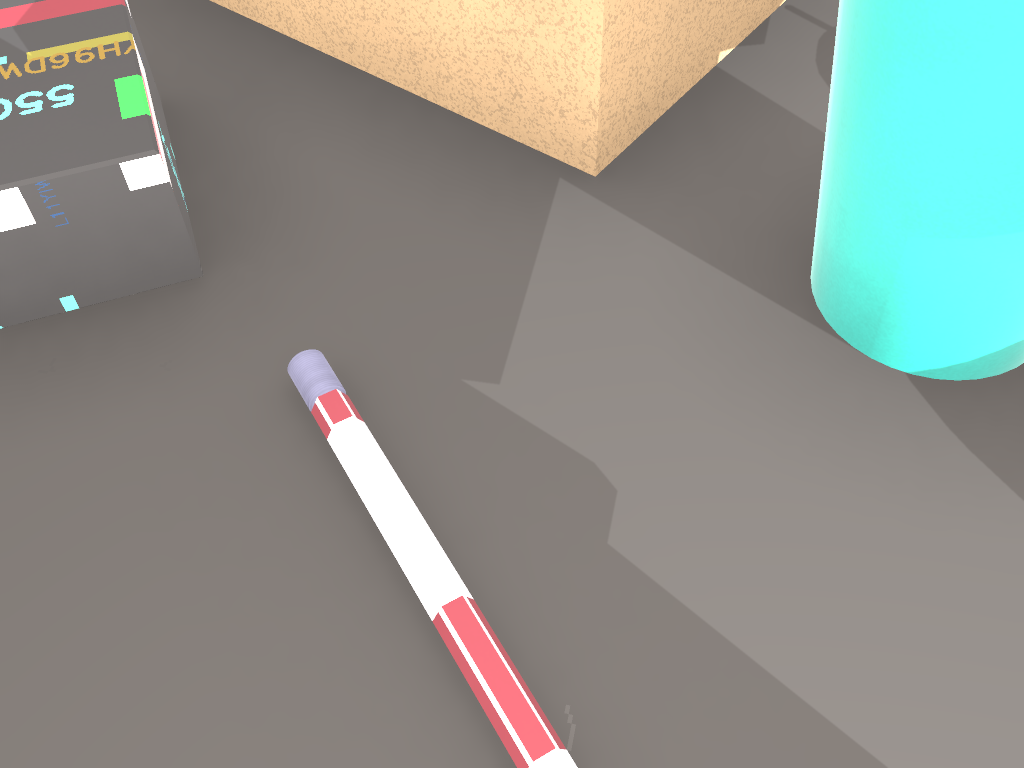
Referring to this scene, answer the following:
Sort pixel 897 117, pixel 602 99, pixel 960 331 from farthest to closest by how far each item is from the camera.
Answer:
pixel 602 99 → pixel 960 331 → pixel 897 117

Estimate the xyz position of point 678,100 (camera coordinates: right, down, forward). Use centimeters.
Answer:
(4.6, -7.9, 28.3)

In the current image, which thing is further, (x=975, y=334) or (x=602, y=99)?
(x=602, y=99)

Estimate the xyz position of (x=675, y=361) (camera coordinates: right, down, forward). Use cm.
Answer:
(3.6, -0.5, 22.3)

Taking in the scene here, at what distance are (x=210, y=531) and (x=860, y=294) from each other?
0.140 m

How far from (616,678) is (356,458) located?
0.211 ft

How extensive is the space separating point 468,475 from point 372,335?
0.044 metres

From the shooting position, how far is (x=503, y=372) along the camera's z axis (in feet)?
0.729

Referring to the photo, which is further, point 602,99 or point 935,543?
point 602,99

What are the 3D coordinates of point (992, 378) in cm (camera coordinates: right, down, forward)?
(10.3, -0.1, 21.8)

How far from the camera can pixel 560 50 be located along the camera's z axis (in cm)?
24.1

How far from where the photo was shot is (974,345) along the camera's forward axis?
207 mm

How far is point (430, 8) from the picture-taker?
26.0 centimetres

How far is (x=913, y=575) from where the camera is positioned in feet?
0.620

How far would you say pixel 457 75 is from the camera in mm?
270

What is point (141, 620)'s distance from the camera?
0.613ft

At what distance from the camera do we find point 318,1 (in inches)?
11.28

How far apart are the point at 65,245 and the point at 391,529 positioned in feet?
0.328

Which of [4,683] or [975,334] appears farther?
[975,334]

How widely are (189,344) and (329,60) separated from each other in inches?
4.41

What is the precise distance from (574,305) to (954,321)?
80 mm

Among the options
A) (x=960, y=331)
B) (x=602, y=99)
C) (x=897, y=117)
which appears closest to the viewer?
(x=897, y=117)

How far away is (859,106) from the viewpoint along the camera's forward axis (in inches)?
7.20
